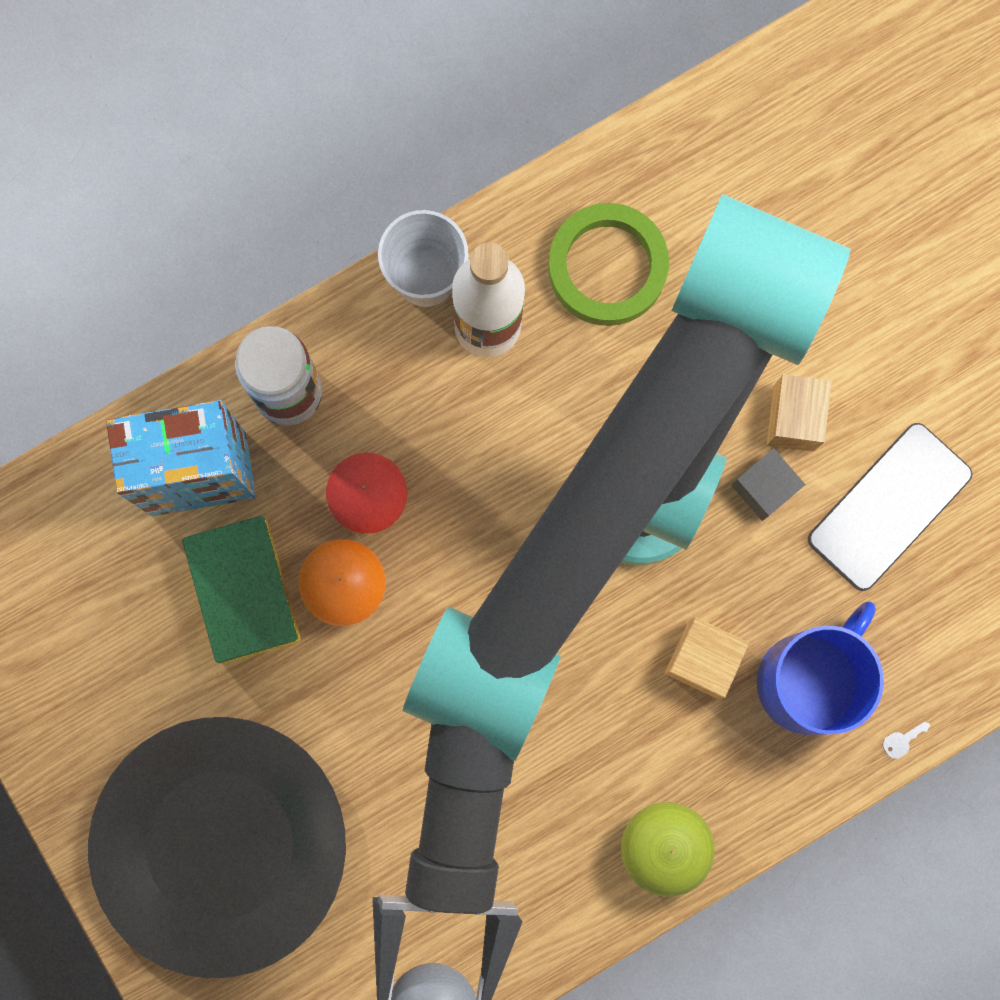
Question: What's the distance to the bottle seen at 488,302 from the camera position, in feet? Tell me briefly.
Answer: In camera coordinates, the bottle seen at 488,302 has a depth of 5.1 feet.

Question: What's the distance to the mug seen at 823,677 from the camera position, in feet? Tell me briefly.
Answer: In camera coordinates, the mug seen at 823,677 has a depth of 5.5 feet.

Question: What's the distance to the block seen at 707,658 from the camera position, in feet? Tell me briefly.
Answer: In camera coordinates, the block seen at 707,658 has a depth of 5.3 feet.

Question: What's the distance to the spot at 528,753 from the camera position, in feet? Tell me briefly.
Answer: In camera coordinates, the spot at 528,753 has a depth of 5.5 feet.

